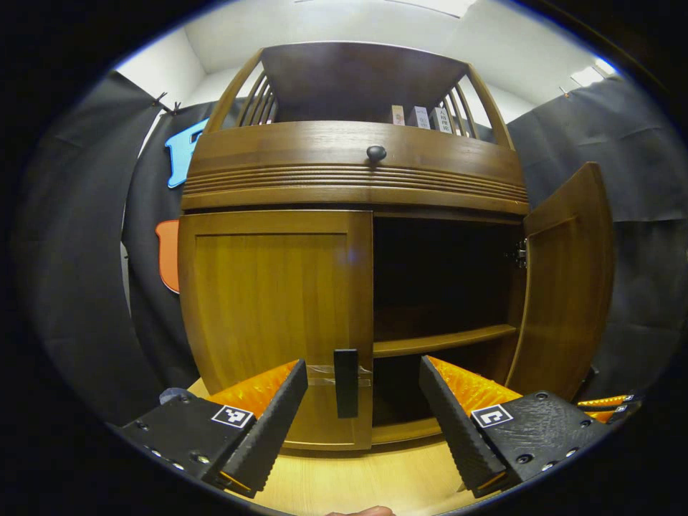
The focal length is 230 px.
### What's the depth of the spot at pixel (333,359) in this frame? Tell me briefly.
Its depth is about 28.0 centimetres.

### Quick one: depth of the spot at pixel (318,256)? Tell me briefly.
Estimated at 26.9 centimetres.

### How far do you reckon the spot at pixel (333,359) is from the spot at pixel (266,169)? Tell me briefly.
Straight line: 29.2 centimetres.

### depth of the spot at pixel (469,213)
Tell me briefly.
The camera is 27.8 centimetres from the spot at pixel (469,213).

